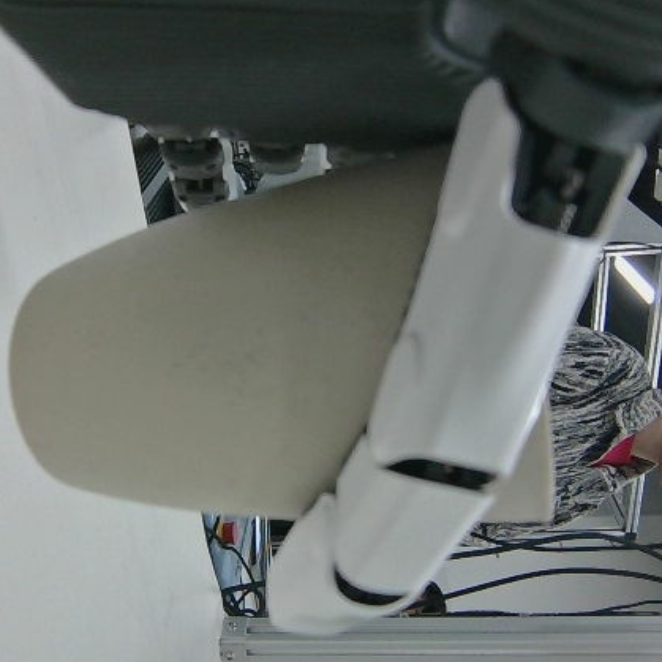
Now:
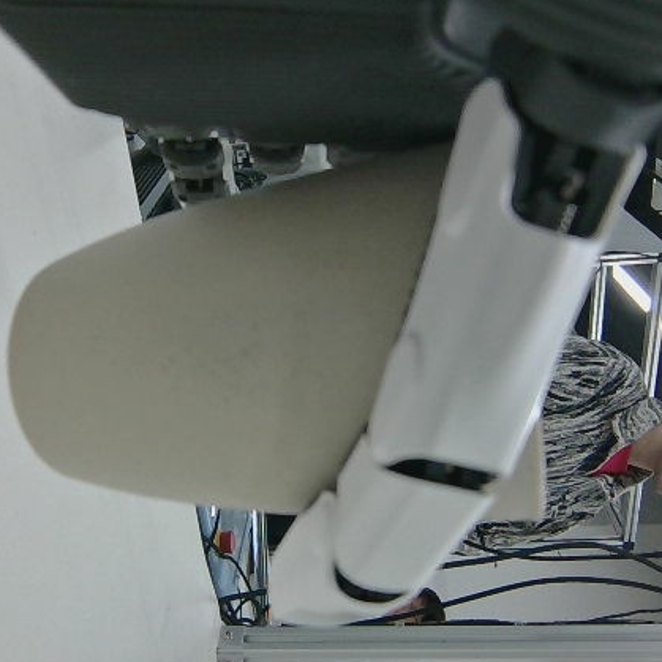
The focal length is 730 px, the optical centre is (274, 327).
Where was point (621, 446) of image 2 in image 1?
[624, 436]
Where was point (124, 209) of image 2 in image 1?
[125, 198]
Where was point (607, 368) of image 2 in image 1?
[611, 359]
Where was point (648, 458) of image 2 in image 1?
[652, 450]
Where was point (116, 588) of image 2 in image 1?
[119, 580]
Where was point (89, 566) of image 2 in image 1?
[93, 558]
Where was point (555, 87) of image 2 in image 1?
on the gripper
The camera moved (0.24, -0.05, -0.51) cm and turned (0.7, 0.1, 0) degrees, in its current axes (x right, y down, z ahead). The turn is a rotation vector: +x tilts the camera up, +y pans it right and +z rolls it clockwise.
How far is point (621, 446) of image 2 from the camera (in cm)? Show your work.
In image 1: (624, 436)
Lens distortion: small
Corrected for the turn = (624, 436) rotated by (-0.7, -0.1, 0) degrees = (623, 445)
Parallax in x = 623 - 621 = 2 px, too small to triangulate
Depth ≈ 144.0 cm
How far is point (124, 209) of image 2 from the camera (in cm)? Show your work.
In image 1: (125, 198)
Lens distortion: small
Corrected for the turn = (125, 198) rotated by (-0.7, -0.1, 0) degrees = (124, 207)
Parallax in y = 207 - 209 = -2 px, too small to triangulate
Depth ≈ 50.9 cm
